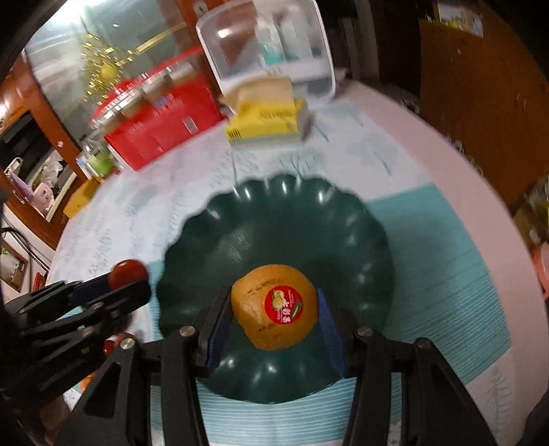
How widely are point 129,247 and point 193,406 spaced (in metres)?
0.345

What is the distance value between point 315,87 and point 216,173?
0.965 feet

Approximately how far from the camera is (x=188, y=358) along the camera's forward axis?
6.3 centimetres

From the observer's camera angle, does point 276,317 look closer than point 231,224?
Yes

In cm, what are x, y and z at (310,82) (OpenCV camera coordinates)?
(7.5, -33.3, 36.2)

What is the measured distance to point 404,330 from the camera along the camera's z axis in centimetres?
14.5

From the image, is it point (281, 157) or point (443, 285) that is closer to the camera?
point (443, 285)

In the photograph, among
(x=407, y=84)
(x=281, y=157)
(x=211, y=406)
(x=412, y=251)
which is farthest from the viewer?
(x=407, y=84)

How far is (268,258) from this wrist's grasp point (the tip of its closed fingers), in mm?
87

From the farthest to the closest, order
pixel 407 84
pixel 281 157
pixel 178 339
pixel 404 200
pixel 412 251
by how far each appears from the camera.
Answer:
pixel 407 84
pixel 281 157
pixel 404 200
pixel 412 251
pixel 178 339

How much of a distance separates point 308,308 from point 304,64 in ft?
1.429

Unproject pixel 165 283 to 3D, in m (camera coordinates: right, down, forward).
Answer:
(-0.124, 0.053, 0.210)

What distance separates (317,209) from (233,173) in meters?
0.168

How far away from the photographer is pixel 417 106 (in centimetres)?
143.1

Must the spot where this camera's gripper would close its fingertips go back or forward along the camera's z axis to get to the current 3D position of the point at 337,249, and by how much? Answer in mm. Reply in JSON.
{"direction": "forward", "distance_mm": 67}

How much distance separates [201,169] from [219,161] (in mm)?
38

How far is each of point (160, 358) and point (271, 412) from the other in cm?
13.4

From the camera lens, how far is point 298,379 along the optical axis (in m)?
0.133

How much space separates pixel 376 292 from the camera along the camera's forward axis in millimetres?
153

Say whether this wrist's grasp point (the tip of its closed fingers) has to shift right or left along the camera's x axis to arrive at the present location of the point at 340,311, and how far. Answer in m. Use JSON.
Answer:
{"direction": "right", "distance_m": 0.030}

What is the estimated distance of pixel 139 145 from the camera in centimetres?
40.7

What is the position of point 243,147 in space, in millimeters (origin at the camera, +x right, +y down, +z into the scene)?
(-58, -160, 353)

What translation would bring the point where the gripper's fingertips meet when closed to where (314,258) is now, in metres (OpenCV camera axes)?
(0.036, -0.014, 0.071)

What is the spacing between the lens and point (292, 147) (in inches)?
12.66

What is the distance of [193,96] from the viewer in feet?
1.226

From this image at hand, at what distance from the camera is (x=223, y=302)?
99mm
